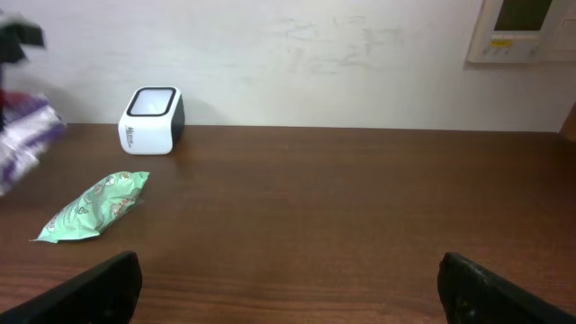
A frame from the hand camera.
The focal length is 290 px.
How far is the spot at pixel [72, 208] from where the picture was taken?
33.0 centimeters, roughly.
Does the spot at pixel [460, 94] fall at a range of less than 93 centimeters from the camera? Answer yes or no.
yes
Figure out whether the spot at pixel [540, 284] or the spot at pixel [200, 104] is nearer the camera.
The spot at pixel [540, 284] is closer to the camera.
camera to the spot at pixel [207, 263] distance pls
About 31.1 centimeters from the camera.
